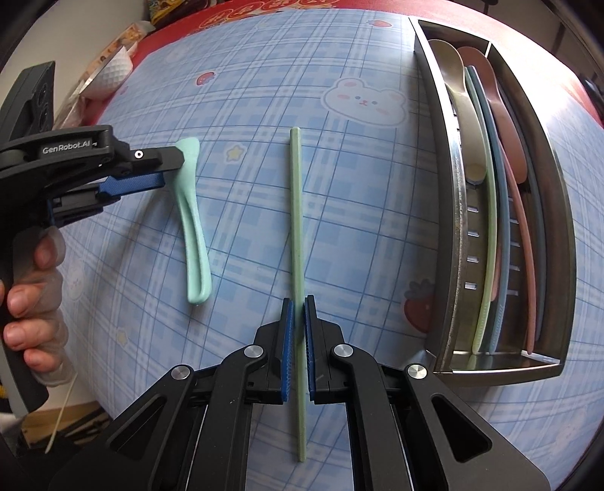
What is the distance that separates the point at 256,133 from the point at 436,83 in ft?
0.437

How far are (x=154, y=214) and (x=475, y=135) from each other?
0.244 m

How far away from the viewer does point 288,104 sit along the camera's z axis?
160mm

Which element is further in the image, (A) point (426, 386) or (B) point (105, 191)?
(B) point (105, 191)

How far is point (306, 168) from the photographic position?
5.67 inches

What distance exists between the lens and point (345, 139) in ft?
0.466

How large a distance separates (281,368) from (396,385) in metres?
0.040

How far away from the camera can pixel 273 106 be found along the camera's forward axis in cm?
16.3

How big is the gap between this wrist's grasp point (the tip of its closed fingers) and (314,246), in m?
0.040

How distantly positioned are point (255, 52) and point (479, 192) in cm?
26.3

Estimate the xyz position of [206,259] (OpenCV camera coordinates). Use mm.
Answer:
(-58, 5, 142)

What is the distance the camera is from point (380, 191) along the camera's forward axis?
13.0cm

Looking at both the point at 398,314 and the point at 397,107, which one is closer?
the point at 398,314

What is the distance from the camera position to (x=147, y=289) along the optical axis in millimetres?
158

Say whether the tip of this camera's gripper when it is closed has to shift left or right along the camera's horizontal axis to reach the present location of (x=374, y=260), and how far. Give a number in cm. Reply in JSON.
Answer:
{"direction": "right", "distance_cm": 4.1}

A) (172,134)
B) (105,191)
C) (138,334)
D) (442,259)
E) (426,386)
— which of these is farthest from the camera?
(172,134)

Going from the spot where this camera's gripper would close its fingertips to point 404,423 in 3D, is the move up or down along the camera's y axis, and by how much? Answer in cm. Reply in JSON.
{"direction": "down", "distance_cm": 1.9}

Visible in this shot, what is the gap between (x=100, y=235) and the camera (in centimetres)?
19.0

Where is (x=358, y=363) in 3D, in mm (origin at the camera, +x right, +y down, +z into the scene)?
(20, 38, 70)

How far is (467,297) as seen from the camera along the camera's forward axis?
106 mm

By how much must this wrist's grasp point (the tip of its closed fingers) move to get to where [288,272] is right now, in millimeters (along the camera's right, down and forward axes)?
(-6, -24, 5)

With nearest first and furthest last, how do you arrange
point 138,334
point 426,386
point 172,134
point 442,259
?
1. point 426,386
2. point 442,259
3. point 138,334
4. point 172,134

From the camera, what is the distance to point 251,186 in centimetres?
15.1

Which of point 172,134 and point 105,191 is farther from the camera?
point 172,134

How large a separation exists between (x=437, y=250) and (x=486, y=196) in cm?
5.5

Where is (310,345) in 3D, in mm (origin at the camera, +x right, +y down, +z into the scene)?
(5, 37, 85)

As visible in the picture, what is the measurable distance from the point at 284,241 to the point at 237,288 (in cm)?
4.1
